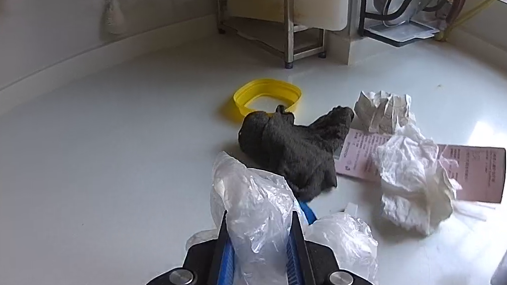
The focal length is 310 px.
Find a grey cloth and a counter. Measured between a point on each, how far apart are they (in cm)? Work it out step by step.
Grey cloth: pixel (300, 148), depth ≈ 25.9 cm
Counter: pixel (61, 168), depth ≈ 28.8 cm
Offset in the image plane ≈ 25.7 cm
Depth offset = 28.8 - 25.9 = 2.9 cm
Total distance = sqrt(offset in the image plane^2 + depth offset^2) = sqrt(25.7^2 + 2.9^2) = 25.9 cm
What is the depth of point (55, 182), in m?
0.271
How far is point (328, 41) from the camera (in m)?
0.460
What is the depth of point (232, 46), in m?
0.522
